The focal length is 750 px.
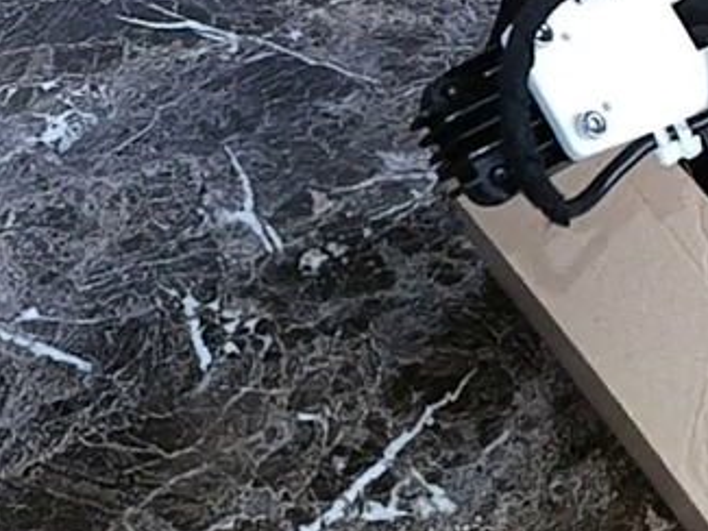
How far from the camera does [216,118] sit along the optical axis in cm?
41.2

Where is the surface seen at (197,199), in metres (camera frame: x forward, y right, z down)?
(0.385, -0.082, -0.035)

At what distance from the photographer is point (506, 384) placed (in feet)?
1.209

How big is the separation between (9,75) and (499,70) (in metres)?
0.338

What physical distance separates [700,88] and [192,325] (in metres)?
0.251

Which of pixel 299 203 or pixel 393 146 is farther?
pixel 393 146

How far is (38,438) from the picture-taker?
12.22 inches

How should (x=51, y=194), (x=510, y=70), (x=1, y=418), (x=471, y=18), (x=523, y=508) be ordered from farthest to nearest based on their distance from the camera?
(x=471, y=18)
(x=51, y=194)
(x=523, y=508)
(x=1, y=418)
(x=510, y=70)

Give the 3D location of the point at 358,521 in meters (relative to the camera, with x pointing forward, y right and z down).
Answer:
(0.323, 0.002, 0.115)

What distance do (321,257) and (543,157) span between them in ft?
0.707

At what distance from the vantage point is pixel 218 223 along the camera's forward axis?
0.380m

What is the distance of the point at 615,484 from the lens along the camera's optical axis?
35.2 cm

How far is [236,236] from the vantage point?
0.379 m

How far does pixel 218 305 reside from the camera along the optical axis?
359mm

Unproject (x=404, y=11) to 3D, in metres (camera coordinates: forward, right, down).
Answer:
(0.484, 0.035, -0.170)

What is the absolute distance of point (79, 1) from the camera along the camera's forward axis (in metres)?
0.436

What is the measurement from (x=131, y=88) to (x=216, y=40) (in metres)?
0.064

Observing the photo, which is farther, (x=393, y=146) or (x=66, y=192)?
(x=393, y=146)

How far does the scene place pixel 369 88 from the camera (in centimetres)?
44.4

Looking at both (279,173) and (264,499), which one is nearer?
(264,499)

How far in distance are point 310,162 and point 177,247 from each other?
0.090m

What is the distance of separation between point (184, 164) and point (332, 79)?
109 mm

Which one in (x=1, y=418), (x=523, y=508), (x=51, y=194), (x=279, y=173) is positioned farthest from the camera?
(x=279, y=173)
